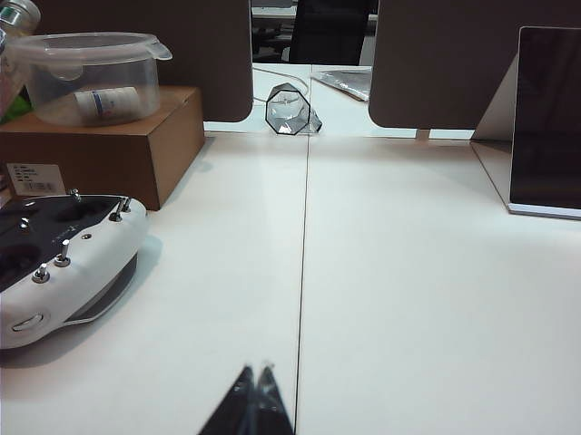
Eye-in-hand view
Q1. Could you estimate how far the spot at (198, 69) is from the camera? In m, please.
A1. approx. 0.658 metres

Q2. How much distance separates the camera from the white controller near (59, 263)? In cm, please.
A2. approx. 29.0 centimetres

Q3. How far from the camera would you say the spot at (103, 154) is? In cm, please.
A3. approx. 44.5 centimetres

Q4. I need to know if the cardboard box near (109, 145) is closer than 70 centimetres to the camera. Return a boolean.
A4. true

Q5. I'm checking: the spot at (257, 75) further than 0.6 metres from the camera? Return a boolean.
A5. true

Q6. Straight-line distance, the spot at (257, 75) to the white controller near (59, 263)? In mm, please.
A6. approx. 937 millimetres

